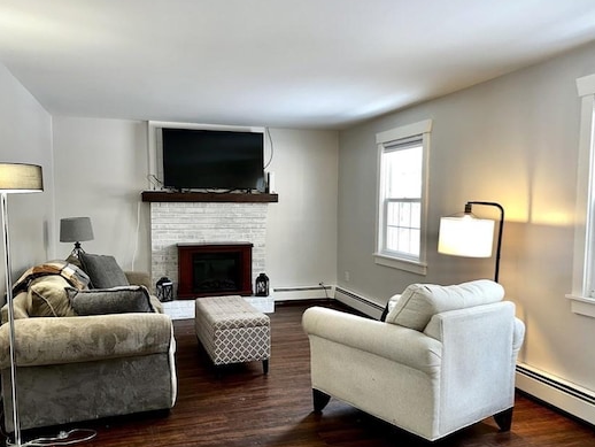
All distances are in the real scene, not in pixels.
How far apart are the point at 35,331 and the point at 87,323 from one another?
0.93 feet

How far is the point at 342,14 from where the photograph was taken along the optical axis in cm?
260

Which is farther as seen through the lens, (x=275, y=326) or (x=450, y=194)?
(x=275, y=326)

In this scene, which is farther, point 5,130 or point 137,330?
point 5,130

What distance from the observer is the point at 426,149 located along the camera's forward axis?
15.4 feet

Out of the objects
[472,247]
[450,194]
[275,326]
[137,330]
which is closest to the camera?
[137,330]

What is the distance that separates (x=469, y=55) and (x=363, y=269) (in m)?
3.24

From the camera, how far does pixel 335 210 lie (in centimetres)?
679

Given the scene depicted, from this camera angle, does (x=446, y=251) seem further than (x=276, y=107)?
No

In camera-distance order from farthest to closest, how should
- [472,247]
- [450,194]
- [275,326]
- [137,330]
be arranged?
[275,326]
[450,194]
[472,247]
[137,330]

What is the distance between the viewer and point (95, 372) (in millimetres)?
2874

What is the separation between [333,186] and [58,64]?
3998 mm

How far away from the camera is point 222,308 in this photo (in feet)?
13.7

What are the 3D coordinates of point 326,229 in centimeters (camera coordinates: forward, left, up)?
(676, -41, -8)

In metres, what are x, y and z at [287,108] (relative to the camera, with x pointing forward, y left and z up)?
(5.10, 0.10, 1.21)

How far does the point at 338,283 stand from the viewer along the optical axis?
6.76 metres

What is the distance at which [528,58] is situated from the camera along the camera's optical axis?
3340 mm

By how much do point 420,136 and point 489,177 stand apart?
1.12m

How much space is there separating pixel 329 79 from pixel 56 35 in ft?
6.57

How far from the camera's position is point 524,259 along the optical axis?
3.53m

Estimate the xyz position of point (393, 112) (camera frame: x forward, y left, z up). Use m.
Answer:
(5.27, -1.05, 1.21)

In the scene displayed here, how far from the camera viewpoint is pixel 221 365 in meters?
3.79

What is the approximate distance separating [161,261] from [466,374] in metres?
4.25
